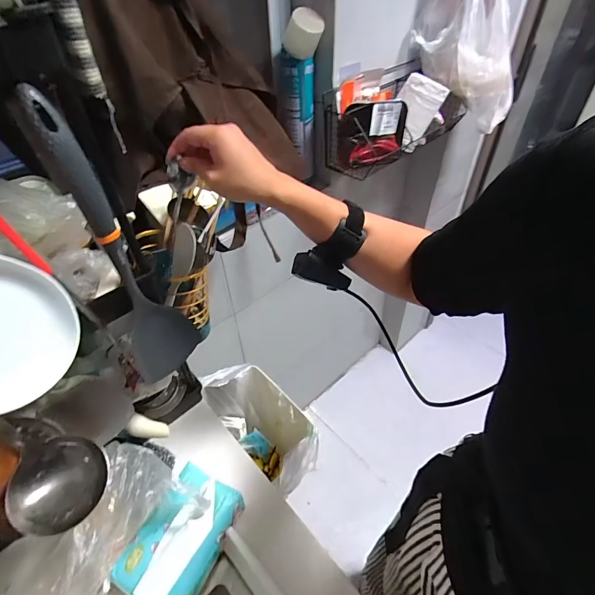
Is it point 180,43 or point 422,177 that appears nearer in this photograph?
point 180,43

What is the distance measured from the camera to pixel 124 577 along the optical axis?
1.423 ft

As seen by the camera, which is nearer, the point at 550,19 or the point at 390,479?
the point at 390,479

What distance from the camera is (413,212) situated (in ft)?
3.987

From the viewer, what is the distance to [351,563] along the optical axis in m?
1.086

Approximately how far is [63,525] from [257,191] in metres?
0.390

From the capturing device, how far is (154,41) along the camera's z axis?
49.0 centimetres

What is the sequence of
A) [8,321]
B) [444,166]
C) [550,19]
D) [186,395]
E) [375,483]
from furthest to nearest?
[550,19] > [375,483] > [444,166] > [186,395] > [8,321]

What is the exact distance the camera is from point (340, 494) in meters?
1.227

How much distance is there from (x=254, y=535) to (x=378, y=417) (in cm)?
99.9

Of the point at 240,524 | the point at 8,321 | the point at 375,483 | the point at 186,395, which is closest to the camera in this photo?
the point at 8,321

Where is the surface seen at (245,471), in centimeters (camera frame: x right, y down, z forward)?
(-8.1, 27.0, 58.0)

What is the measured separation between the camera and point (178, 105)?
548 millimetres

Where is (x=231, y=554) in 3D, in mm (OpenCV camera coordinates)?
(-89, 342, 504)

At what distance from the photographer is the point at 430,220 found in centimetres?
126.2

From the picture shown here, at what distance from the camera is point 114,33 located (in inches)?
17.51

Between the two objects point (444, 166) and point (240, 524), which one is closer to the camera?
point (240, 524)

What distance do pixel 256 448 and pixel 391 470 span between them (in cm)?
66.8

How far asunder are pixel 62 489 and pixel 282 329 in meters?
1.099

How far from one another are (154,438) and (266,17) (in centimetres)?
86.0

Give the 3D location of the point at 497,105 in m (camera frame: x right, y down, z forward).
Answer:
(0.434, -0.418, 0.779)

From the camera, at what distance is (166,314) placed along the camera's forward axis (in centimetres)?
47.8

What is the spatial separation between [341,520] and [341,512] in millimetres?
24
